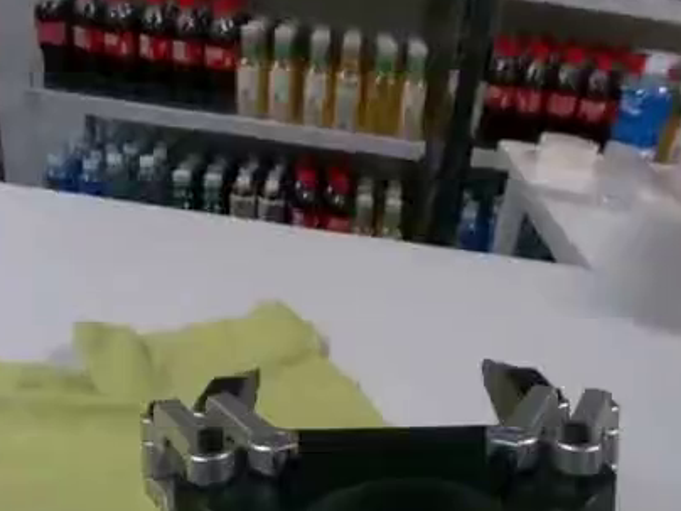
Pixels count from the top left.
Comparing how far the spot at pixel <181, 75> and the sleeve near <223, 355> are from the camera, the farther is the spot at pixel <181, 75>.
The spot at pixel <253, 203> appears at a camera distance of 1321mm.
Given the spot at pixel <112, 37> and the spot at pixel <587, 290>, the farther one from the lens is the spot at pixel <112, 37>.
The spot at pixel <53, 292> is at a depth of 412mm.
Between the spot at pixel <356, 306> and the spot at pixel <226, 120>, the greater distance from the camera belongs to the spot at pixel <226, 120>.
